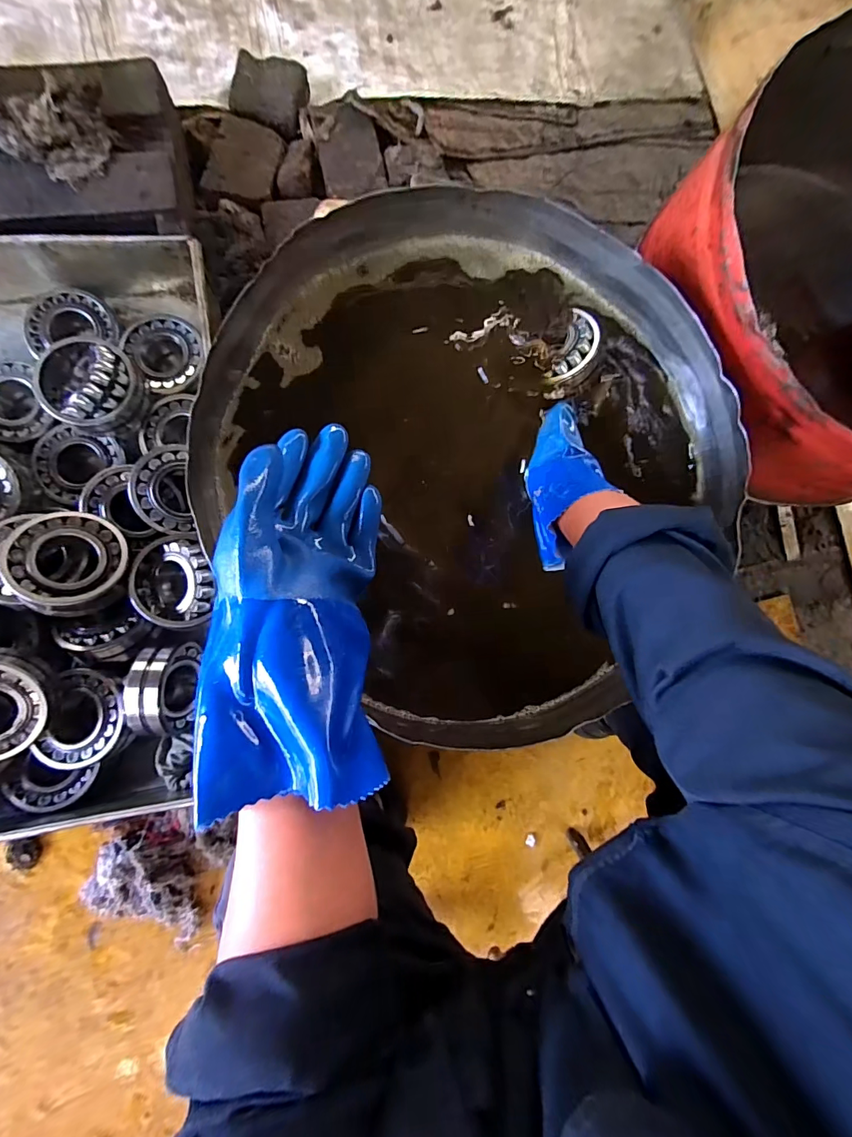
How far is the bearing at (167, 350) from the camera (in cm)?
60.7
